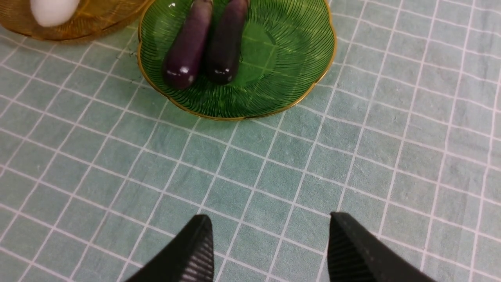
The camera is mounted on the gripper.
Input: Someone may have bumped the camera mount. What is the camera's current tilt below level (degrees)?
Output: 65
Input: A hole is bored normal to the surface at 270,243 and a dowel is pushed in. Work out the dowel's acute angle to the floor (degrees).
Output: 90
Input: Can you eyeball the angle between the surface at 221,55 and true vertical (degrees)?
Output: 82
